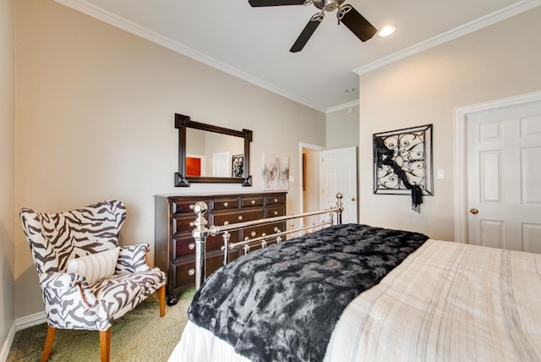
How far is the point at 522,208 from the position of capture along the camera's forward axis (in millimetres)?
2254

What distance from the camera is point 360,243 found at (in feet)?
5.17

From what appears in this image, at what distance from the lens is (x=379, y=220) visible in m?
3.17

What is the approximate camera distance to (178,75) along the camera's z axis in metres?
2.81

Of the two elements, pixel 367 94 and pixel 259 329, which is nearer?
pixel 259 329

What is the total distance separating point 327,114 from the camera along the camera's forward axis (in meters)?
5.09

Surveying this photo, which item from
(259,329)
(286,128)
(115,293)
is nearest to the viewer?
(259,329)

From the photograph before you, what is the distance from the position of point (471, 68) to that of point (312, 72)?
192 cm

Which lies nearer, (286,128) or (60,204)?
(60,204)

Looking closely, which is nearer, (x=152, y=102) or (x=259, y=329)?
(x=259, y=329)

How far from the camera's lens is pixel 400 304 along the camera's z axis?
83 centimetres

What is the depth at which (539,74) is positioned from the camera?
84.7 inches

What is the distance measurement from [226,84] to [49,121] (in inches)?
81.8

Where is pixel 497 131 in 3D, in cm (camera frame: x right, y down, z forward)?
(245, -53, 240)

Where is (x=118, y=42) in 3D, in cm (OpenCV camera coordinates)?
(-162, -148, 237)

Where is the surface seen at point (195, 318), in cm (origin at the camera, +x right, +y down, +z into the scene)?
(-39, 71, 115)

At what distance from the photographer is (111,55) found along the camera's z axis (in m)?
2.32

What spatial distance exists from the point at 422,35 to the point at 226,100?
2.61 meters

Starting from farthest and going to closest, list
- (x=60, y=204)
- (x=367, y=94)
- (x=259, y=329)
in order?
(x=367, y=94) > (x=60, y=204) > (x=259, y=329)

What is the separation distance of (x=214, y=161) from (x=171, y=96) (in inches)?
37.9

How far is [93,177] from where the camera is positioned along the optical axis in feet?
7.12

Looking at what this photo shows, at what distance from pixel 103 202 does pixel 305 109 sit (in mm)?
3819

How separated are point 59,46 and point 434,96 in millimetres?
4040
